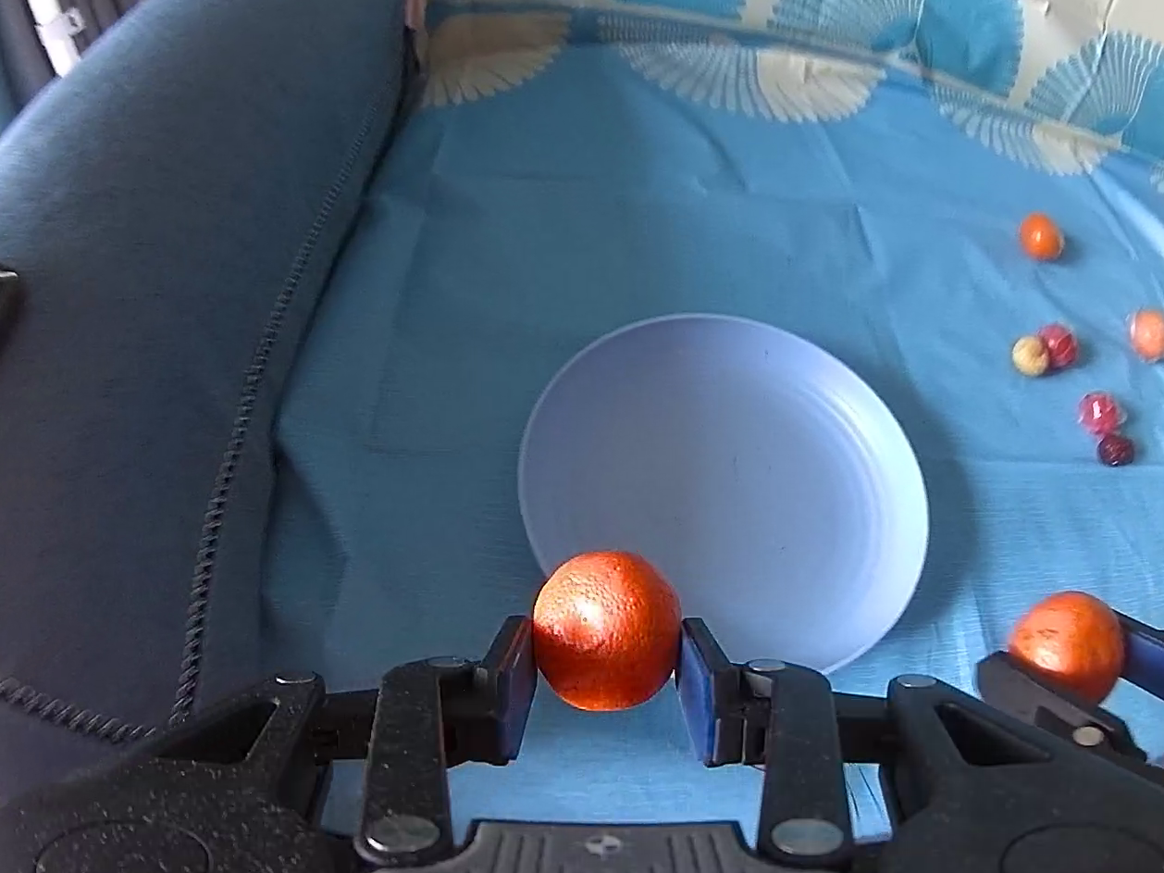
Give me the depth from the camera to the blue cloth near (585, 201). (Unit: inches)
The blue cloth near (585, 201) sits about 17.4 in away.
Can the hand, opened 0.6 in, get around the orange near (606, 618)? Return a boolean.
false
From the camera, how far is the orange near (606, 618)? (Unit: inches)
Estimated at 5.4 in.
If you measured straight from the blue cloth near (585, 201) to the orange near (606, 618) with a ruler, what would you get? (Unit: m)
Looks like 0.370 m.
